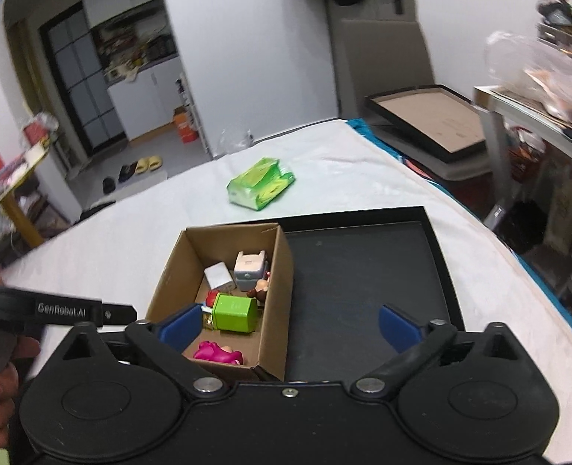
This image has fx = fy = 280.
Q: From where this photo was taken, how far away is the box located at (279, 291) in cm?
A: 31.9 cm
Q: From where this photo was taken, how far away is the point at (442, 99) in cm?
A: 80.7 cm
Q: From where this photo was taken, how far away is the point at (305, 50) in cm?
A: 143.3 cm
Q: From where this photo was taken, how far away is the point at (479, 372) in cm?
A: 5.0 cm
